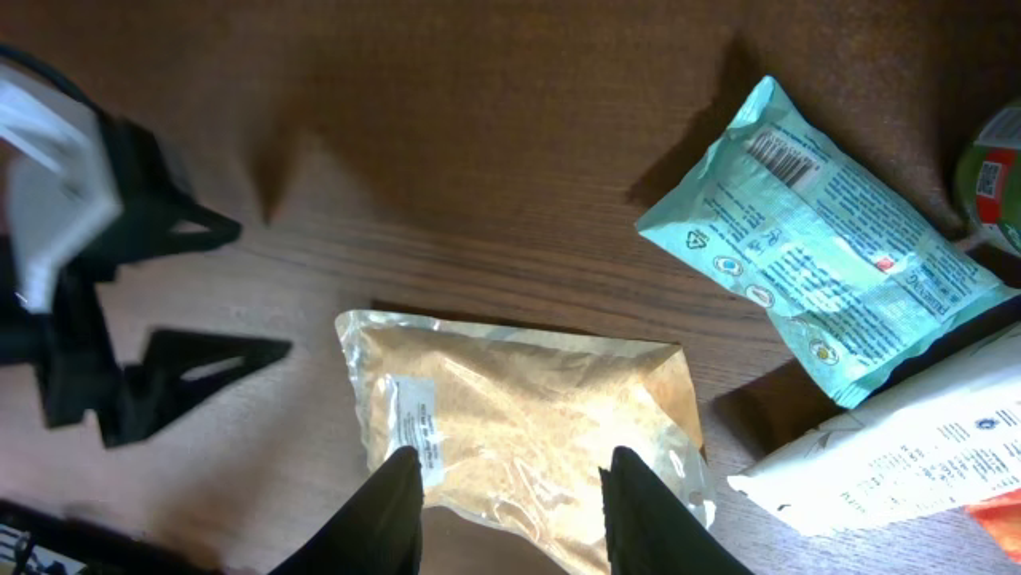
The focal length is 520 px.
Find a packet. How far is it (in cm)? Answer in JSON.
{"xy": [516, 404], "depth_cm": 29.3}
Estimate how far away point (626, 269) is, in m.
0.27
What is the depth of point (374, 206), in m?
0.30
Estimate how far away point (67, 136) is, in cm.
18.9
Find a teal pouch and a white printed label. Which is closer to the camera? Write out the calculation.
Teal pouch: pixel (782, 221), depth: about 20.3 cm
White printed label: pixel (412, 390), depth: about 31.3 cm
Comparison: 20.3 < 31.3
Closer to the camera: teal pouch
